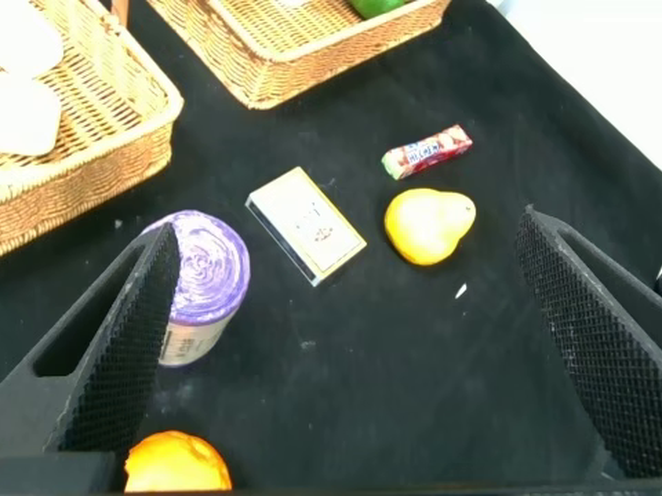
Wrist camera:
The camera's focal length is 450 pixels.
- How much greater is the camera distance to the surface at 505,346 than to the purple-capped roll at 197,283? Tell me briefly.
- by 8.4 inches
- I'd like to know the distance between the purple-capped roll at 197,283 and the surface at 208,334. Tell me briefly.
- Just about 1.5 inches.
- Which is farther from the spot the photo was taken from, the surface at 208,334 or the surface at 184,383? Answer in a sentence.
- The farther one is the surface at 184,383.
